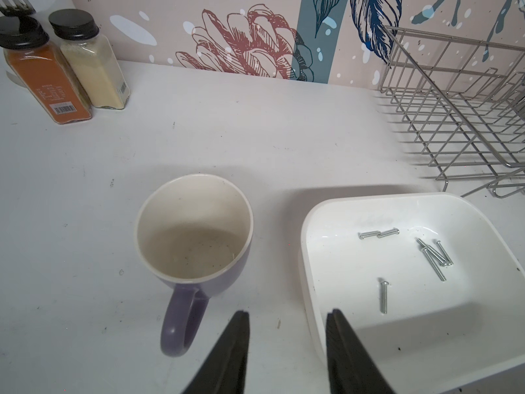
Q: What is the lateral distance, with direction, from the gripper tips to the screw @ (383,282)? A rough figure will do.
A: 0.12m to the right.
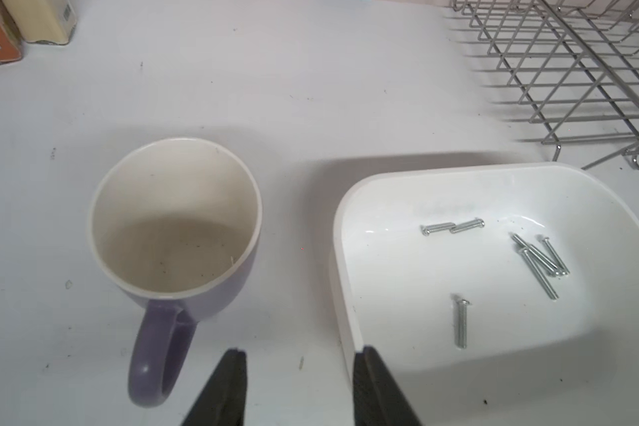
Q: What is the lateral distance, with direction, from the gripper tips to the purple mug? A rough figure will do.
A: 0.08m to the left.
